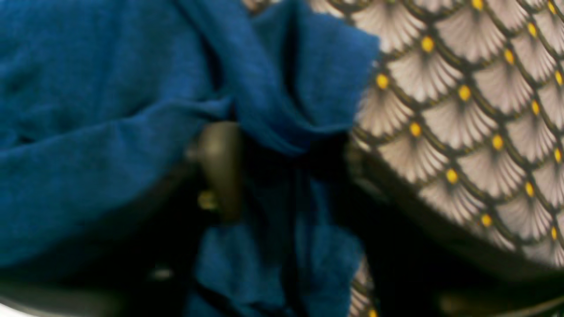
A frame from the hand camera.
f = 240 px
Prompt: Along the viewing direction, how far away is pixel column 391, row 73?
Response: Around 11.3 cm

Prompt: From this vantage point, how far off is pixel column 479, row 48?
Response: Around 11.1 cm

Prompt: Range to pixel column 521, row 28?
Response: Around 10.9 cm

